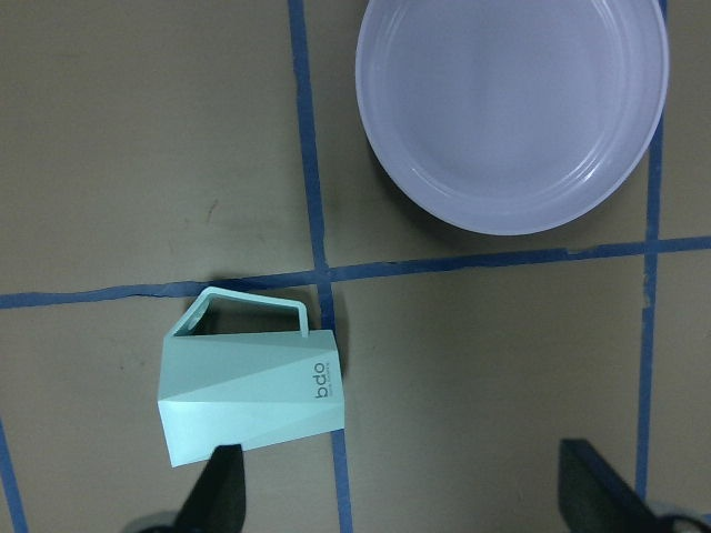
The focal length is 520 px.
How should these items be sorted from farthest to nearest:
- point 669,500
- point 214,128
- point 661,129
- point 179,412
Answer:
point 669,500, point 661,129, point 214,128, point 179,412

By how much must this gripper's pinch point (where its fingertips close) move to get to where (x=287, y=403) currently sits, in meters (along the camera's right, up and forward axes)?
(-0.055, -0.023, 0.148)

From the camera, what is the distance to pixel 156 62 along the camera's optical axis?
32.7 centimetres

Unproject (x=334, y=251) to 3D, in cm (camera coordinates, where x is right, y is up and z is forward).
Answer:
(-1.7, 1.2, 36.1)

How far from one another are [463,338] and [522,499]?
0.148 m

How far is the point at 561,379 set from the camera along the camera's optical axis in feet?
1.297

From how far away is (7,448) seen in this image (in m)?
0.370

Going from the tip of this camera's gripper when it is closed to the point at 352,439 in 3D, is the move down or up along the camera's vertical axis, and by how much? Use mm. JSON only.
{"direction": "down", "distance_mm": 72}

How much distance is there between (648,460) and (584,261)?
0.179 m

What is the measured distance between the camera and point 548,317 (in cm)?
38.4

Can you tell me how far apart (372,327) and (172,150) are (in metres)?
0.182

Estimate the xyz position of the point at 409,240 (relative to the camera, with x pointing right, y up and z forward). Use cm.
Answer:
(3.6, 2.0, 36.4)

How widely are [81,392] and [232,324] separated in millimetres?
118

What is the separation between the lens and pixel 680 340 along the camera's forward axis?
39.7 cm

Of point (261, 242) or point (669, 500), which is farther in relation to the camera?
point (669, 500)

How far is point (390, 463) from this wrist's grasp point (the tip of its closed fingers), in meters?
0.256

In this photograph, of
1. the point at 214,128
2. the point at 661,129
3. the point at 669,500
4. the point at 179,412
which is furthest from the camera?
the point at 669,500

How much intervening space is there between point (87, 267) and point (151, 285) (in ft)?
0.143

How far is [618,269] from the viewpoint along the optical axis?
0.381 metres

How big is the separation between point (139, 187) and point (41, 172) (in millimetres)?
62

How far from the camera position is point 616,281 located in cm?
38.3

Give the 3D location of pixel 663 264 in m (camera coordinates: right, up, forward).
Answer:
(0.227, 0.003, 0.383)

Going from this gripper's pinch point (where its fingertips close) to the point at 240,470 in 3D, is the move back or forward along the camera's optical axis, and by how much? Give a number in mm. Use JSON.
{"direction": "back", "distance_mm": 18}

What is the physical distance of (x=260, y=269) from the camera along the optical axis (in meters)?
0.360

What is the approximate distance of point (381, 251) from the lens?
0.364 metres

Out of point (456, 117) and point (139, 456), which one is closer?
point (456, 117)

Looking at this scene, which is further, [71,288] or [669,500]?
[669,500]
